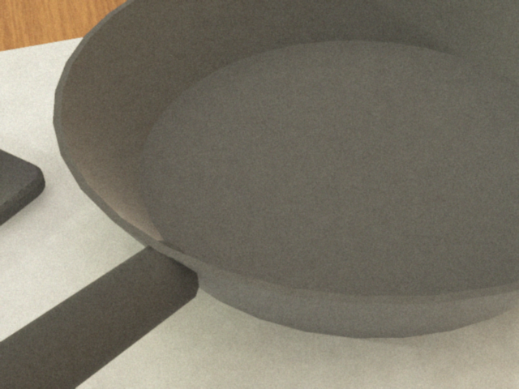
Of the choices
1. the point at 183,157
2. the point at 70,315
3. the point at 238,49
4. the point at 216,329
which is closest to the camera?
the point at 70,315

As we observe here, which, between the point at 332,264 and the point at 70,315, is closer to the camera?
the point at 70,315

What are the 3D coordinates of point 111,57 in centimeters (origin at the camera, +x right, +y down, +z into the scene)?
(-6.4, -5.9, 34.4)

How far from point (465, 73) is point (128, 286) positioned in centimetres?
22.2

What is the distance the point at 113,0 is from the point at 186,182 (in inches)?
61.55

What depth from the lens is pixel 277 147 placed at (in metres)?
0.34

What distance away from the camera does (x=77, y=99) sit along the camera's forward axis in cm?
31.3

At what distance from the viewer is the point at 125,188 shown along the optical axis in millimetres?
307

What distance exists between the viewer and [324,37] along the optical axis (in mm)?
406

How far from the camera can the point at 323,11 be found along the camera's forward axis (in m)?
0.40

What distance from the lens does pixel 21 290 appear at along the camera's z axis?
28.9cm

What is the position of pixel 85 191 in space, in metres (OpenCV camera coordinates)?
(-0.057, -0.001, 0.260)

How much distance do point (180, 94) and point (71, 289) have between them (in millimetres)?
122

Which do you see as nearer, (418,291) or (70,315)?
(70,315)

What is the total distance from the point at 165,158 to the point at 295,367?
0.389 ft

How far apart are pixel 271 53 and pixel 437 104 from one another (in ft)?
0.29

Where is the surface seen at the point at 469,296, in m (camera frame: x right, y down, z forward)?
(0.058, 0.028, 0.221)

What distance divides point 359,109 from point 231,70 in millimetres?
69

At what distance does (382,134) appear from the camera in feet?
1.13

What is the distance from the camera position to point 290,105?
1.195ft

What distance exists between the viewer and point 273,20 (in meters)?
0.40

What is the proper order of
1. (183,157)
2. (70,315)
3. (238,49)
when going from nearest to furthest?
1. (70,315)
2. (183,157)
3. (238,49)
